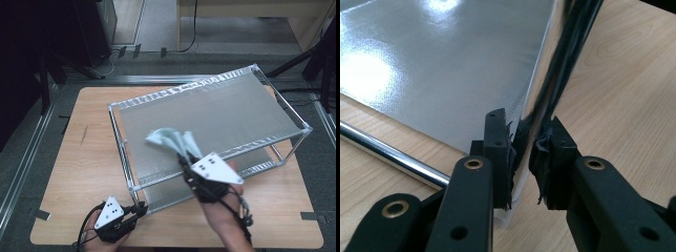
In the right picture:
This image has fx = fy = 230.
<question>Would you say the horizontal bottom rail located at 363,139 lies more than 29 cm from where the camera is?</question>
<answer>No.</answer>
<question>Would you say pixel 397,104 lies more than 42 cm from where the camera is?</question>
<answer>No.</answer>
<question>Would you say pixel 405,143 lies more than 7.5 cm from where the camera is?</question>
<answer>Yes.</answer>
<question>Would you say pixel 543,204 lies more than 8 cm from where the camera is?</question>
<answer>Yes.</answer>
